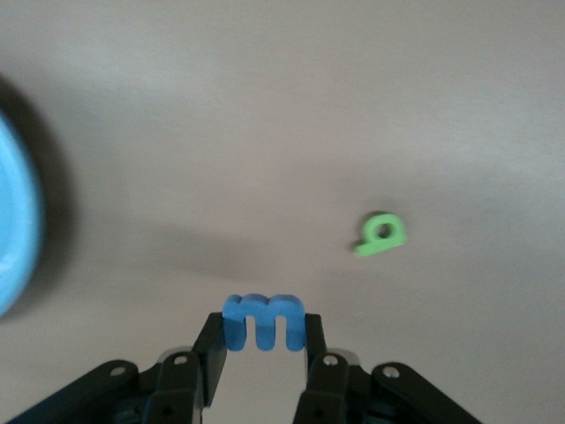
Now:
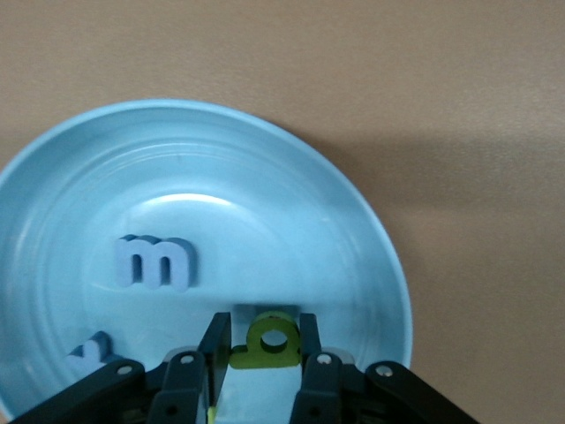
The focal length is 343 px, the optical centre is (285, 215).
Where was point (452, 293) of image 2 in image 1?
[99, 210]
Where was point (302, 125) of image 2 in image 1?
out of view
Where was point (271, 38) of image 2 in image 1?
out of view
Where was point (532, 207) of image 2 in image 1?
[149, 158]
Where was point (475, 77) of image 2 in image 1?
[111, 60]
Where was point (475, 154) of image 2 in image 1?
[112, 114]
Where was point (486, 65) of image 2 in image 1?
[118, 54]
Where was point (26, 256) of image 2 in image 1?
out of view
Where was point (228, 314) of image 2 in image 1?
on the gripper
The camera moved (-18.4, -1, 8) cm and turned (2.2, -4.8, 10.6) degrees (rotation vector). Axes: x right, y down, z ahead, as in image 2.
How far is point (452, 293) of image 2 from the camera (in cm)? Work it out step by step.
Same point in image 1: (99, 210)
Lens distortion: small
With the camera's turn undone = (99, 210) rotated by (-2.2, 4.8, -10.6) degrees = (138, 253)
Disparity in x = 138 − 452 = -314 px
Pixels from centre = 138 − 285 = -147 px
Depth = (focal length × move right − pixels from centre × move ahead) / disparity = (343 × (-18.4) − (-147) × 8) / (-314) = (-6311.2 − (-1176)) / (-314) = -5135.2 / (-314) = 16.4 cm
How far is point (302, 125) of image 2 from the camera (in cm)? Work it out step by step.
Same point in image 1: out of view, so can't triangulate
Depth by eye ≈ 15.2 cm
